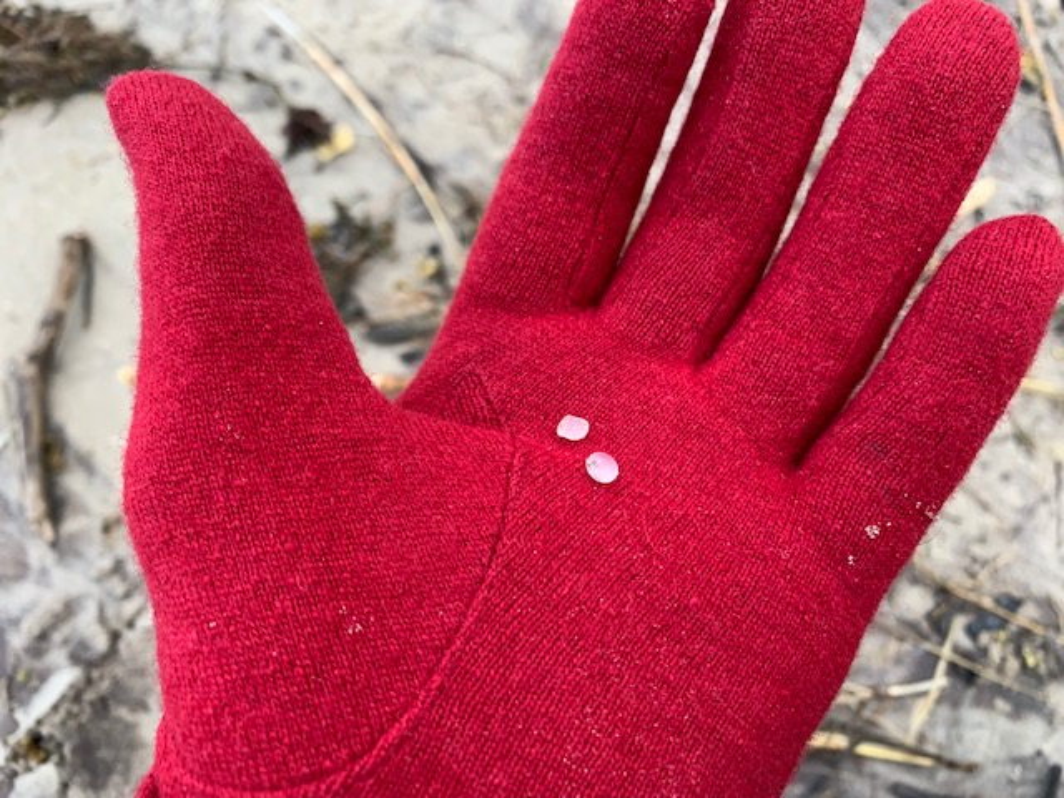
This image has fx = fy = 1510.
<question>Would you mind estimating how wide the small stick seen at (x=39, y=384) is? Roughly is fine.</question>
<answer>1 centimetre</answer>
<question>Longest visible extent of the small stick seen at (x=39, y=384)?
[A] 17 centimetres
[B] 8 centimetres</question>
<answer>B</answer>
